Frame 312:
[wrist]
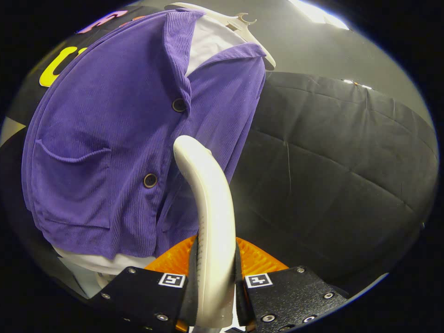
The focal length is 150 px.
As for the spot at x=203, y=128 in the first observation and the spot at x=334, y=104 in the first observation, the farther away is the spot at x=334, y=104 in the first observation.
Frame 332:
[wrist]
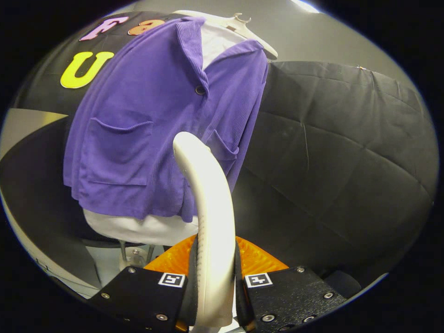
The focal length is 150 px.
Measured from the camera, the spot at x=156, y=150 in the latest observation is 21.4 centimeters away.
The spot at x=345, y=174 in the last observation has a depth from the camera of 46.0 centimeters.
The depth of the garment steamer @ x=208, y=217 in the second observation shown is 11.0 centimeters.
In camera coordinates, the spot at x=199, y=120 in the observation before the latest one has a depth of 19.3 centimeters.
